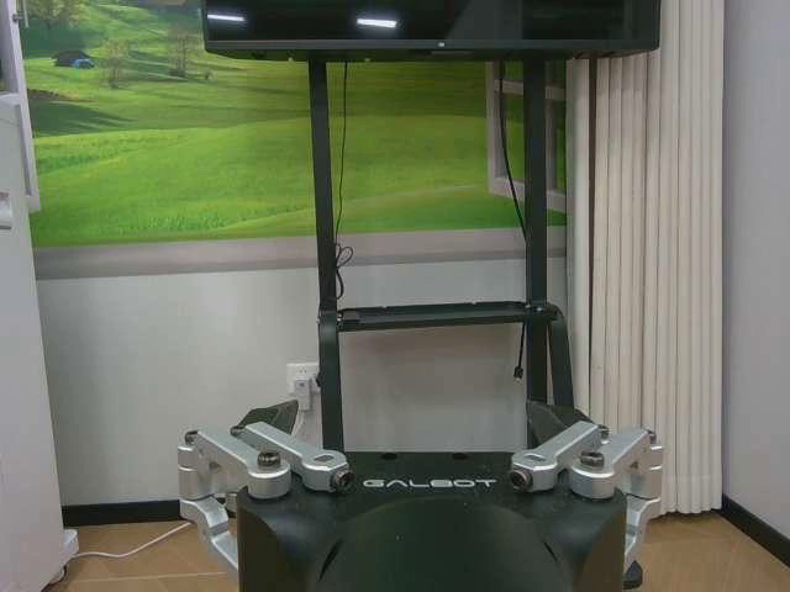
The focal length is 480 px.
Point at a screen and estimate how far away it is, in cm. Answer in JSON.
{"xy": [432, 25], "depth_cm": 101.2}
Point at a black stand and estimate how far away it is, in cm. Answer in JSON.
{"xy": [327, 247], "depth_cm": 115.5}
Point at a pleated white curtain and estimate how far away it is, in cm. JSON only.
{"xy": [642, 247], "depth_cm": 119.1}
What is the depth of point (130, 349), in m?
1.298
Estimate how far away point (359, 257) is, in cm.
130.0
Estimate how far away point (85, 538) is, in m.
1.275
